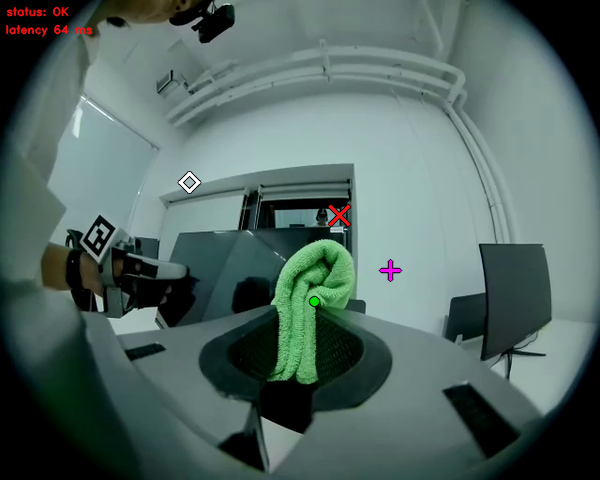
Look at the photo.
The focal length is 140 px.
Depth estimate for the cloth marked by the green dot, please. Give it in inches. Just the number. 4
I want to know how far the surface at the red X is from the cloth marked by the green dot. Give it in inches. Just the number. 40
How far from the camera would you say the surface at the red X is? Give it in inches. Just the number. 41
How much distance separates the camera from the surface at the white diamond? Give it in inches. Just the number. 46
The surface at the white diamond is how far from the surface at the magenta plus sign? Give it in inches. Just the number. 71
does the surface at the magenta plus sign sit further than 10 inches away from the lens yes
